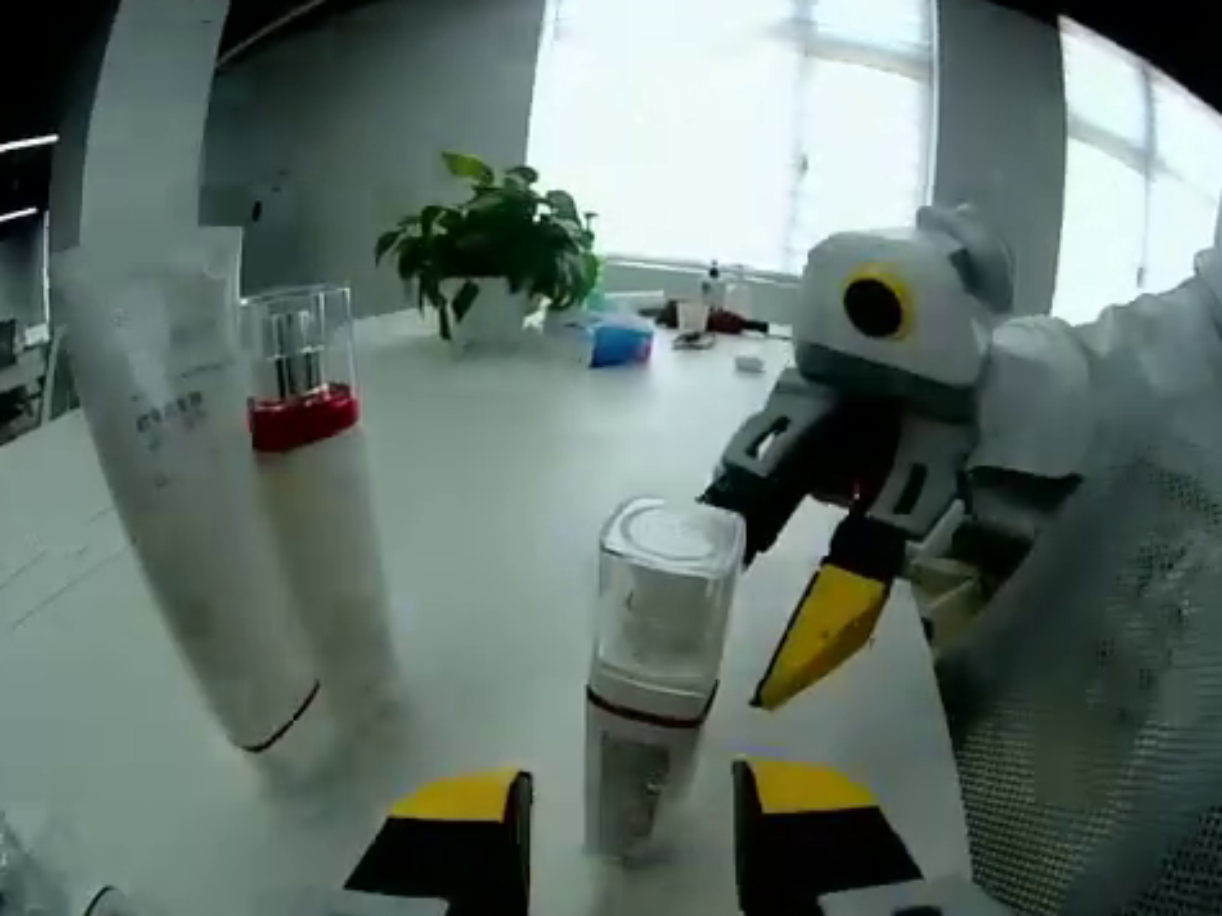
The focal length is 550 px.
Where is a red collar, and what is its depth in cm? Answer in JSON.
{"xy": [307, 420], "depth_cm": 14.2}
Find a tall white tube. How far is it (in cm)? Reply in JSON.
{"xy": [186, 515], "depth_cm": 10.4}
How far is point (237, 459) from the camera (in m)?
0.121
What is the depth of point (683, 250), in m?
2.190
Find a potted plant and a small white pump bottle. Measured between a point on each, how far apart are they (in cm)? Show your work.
Potted plant: at (490, 245), depth ≈ 78.5 cm
Small white pump bottle: at (649, 696), depth ≈ 10.9 cm
Gap in the image plane ≈ 53.0 cm
Depth gap = 78.5 - 10.9 = 67.6 cm
Distance = sqrt(gap in the image plane^2 + depth gap^2) = sqrt(53.0^2 + 67.6^2) = 85.9 cm
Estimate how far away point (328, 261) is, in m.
2.403
